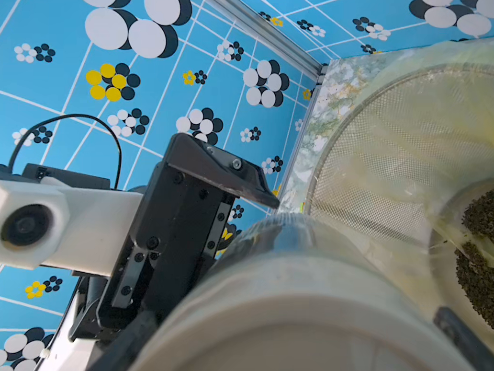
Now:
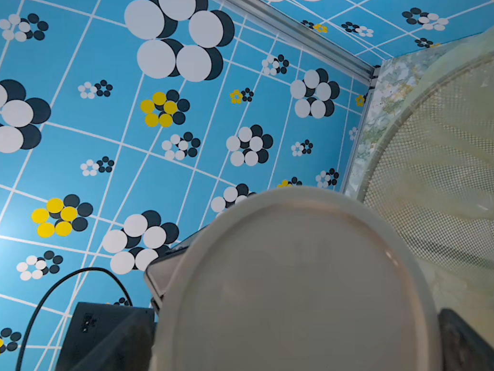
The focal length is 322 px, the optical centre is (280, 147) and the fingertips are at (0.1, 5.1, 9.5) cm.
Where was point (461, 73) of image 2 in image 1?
[404, 81]
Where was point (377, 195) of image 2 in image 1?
[329, 177]
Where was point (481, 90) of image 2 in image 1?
[417, 97]
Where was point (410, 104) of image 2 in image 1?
[362, 102]
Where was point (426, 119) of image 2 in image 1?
[373, 116]
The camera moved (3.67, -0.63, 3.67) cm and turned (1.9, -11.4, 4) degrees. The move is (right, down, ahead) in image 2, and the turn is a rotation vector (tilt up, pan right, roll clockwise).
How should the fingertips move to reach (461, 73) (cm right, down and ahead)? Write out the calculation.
Match in image 1: (404, 81)
Lens distortion: small
Corrected for the turn = (404, 81) rotated by (-1.9, 11.4, -4) degrees = (478, 74)
Shift in x = 478 - 461 = 17 px
Pixels from centre = 478 - 280 = 198 px
Depth = (focal length · move right - pixels from centre · move ahead) / shift = (322 · 3.67 - 198 · 3.67) / 17 = (1181.74 - 726.66) / 17 = 455.08 / 17 = 26.8 cm
Right of the camera ≈ 15.0 cm
Down from the camera ≈ -5.7 cm
From the fingertips = (right, down, depth) - fingertips = (15.0, -5.7, 26.8) - (0.1, 5.1, 9.5) = (14.9, -10.8, 17.3) cm
Between the fingers? no
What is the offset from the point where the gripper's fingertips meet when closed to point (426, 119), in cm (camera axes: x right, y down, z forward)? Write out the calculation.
Match in image 1: (373, 116)
Lens distortion: small
Corrected for the turn = (373, 116) rotated by (-1.9, 11.4, -4) degrees = (445, 115)
Shift in x = 445 - 426 = 19 px
Pixels from centre = 445 - 280 = 165 px
Depth = (focal length · move right - pixels from centre · move ahead) / shift = (322 · 3.67 - 165 · 3.67) / 19 = (1181.74 - 605.55) / 19 = 576.19 / 19 = 30.3 cm
Right of the camera ≈ 13.7 cm
Down from the camera ≈ -2.4 cm
From the fingertips = (right, down, depth) - fingertips = (13.7, -2.4, 30.3) - (0.1, 5.1, 9.5) = (13.6, -7.5, 20.8) cm
Between the fingers? no
